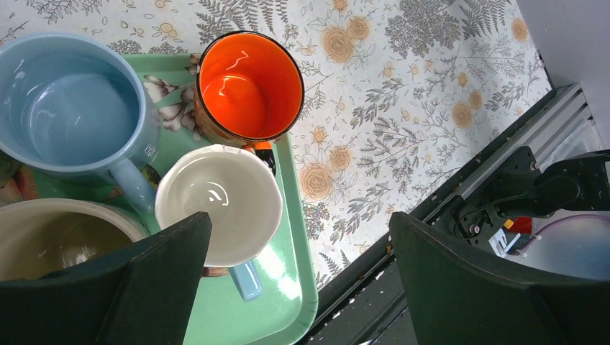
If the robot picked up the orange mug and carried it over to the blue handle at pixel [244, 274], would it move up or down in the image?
down
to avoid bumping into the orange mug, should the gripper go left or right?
right
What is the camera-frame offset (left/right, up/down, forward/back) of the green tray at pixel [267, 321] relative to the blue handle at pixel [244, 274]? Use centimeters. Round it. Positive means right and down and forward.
[0, 8, 10]
